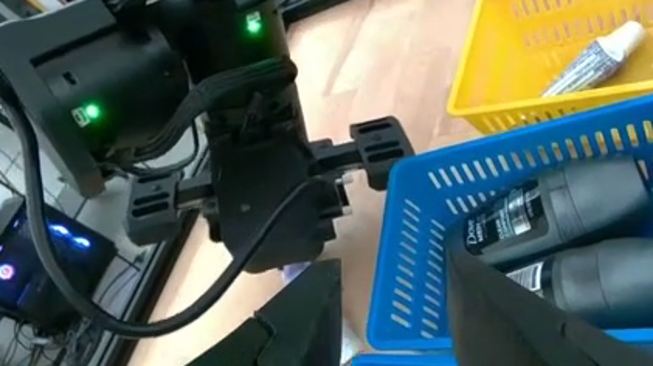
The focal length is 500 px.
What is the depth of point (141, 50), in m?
0.208
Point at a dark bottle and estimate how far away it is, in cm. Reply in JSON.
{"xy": [585, 199], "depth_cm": 23.1}
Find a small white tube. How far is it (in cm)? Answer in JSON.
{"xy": [604, 58], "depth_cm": 29.7}
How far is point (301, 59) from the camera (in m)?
0.567
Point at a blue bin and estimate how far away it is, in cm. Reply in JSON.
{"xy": [647, 127], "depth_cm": 23.4}
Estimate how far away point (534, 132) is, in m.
0.253
